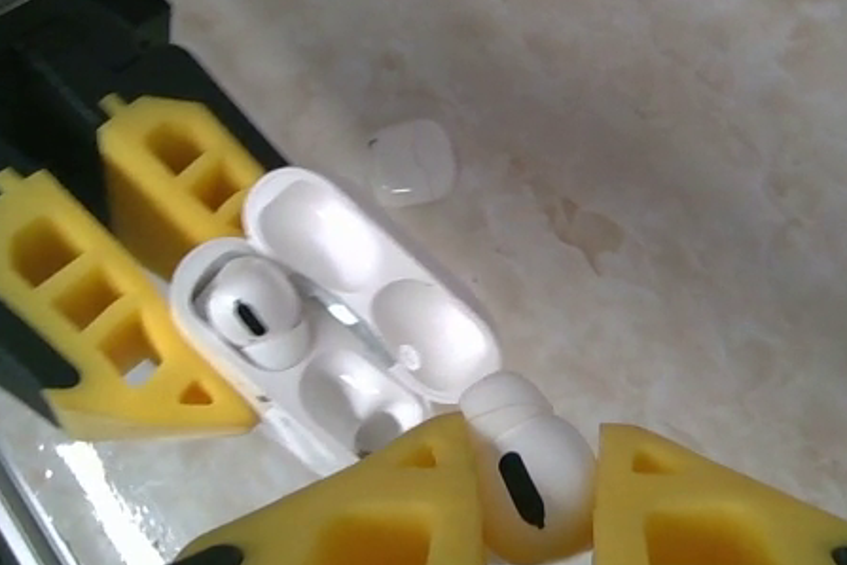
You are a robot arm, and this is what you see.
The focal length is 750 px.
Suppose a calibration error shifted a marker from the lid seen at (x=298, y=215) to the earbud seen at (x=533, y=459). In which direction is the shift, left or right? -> right
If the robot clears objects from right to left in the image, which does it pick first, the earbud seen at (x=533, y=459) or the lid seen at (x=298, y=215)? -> the earbud
